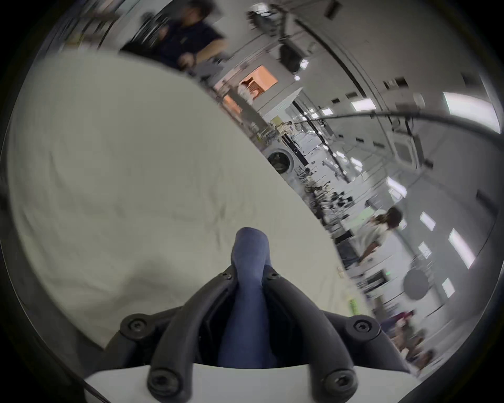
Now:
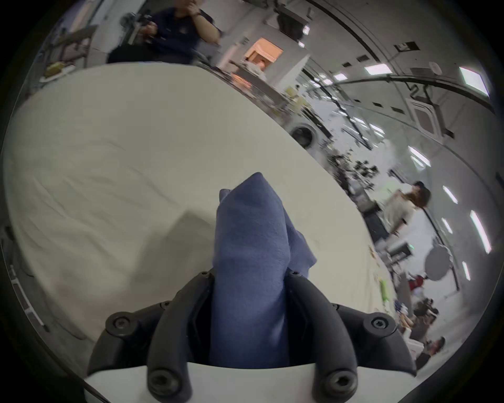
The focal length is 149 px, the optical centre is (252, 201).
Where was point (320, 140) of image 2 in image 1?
[296, 167]
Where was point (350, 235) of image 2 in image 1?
[310, 249]
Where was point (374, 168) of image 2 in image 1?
[350, 198]
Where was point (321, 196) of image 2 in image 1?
[278, 205]
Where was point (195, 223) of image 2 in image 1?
[127, 169]
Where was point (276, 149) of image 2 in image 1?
[236, 155]
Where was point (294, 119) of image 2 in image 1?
[273, 144]
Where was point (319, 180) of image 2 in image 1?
[281, 193]
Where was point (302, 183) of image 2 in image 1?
[257, 187]
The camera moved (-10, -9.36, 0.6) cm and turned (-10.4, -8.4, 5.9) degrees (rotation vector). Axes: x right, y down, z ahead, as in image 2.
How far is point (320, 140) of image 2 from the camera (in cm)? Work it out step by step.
Match in image 1: (296, 167)
Lens distortion: too large to triangulate
Depth by eye: about 189.2 cm
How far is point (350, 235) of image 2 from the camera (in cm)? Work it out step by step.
Match in image 1: (310, 249)
Lens distortion: too large to triangulate
Depth by eye: about 63.8 cm
